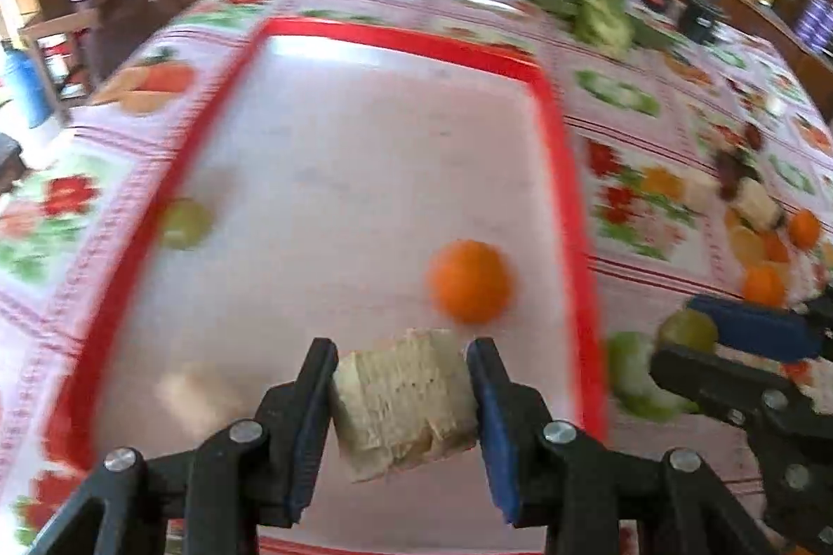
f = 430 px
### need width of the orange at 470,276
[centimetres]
3.5 cm

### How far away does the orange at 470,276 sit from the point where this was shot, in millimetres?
170 mm

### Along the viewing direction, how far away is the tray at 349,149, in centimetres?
24.1 cm

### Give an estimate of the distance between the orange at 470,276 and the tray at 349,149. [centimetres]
11.3 cm

